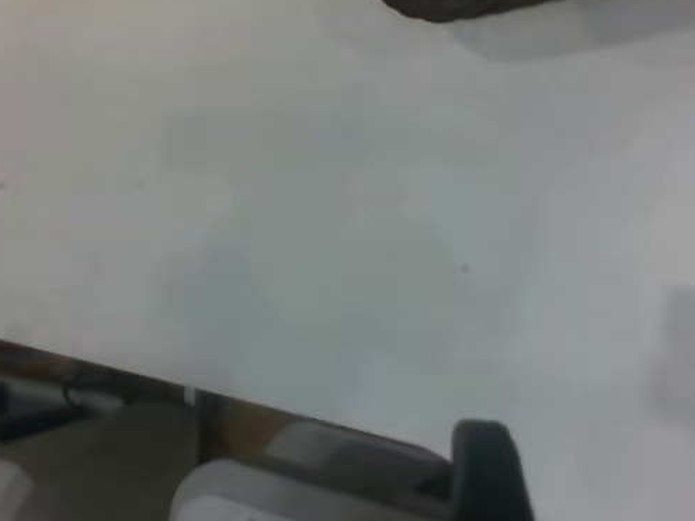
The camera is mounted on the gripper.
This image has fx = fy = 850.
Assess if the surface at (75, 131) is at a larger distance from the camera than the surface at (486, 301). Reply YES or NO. YES
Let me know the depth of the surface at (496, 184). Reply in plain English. About 38.2 cm.
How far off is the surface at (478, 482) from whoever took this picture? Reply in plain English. It's roughly 10.6 cm from the lens.
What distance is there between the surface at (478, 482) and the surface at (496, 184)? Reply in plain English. roughly 28.7 cm
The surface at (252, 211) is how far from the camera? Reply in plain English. 43.4 cm from the camera.
